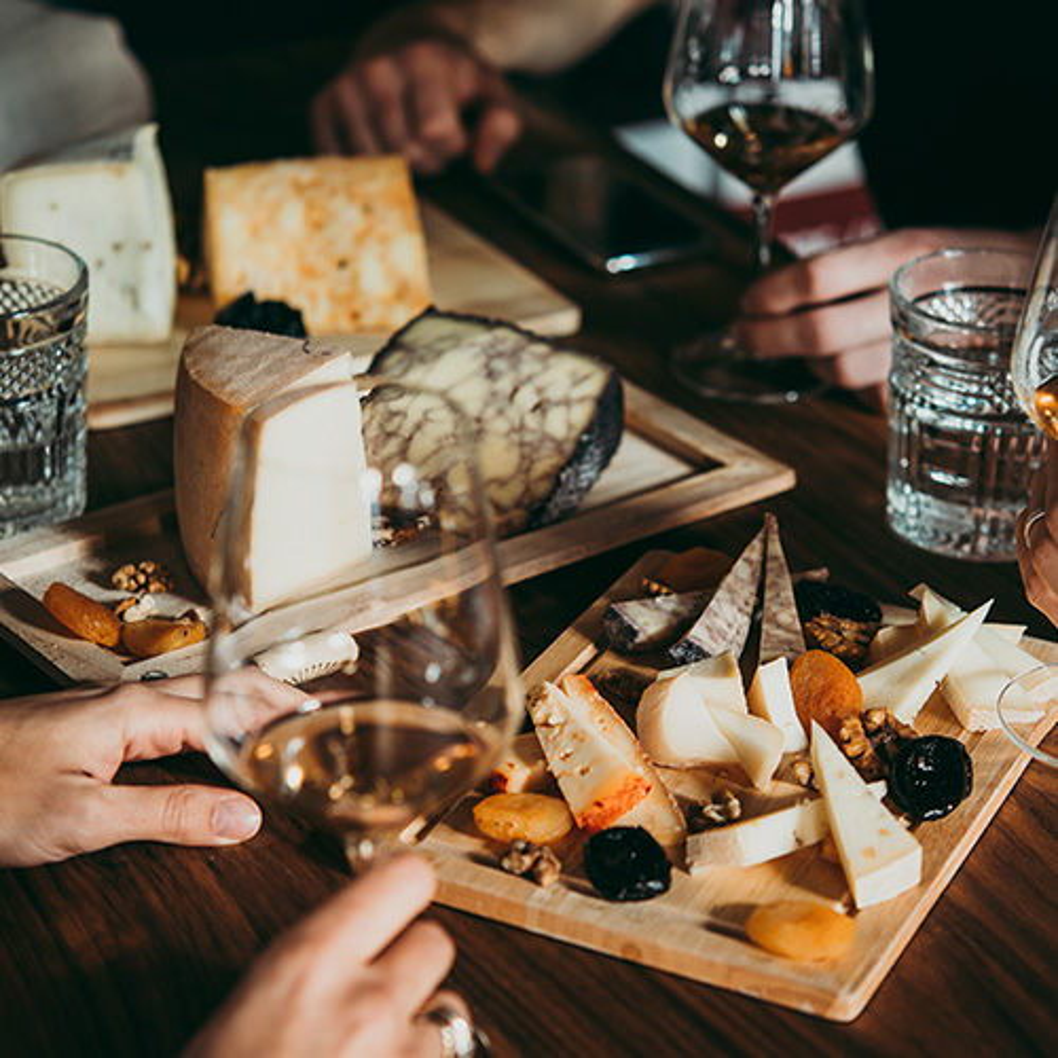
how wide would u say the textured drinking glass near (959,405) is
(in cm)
Close to 4 centimeters.

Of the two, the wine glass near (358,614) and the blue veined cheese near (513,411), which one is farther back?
Probably the blue veined cheese.

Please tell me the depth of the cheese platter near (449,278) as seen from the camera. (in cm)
Roughly 95 centimeters from the viewpoint.

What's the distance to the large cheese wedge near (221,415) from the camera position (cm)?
Roughly 70 centimeters from the viewpoint.

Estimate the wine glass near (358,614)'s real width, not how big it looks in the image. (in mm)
My estimate is 73 millimeters.

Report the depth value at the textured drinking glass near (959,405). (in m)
It's about 0.74 meters away.

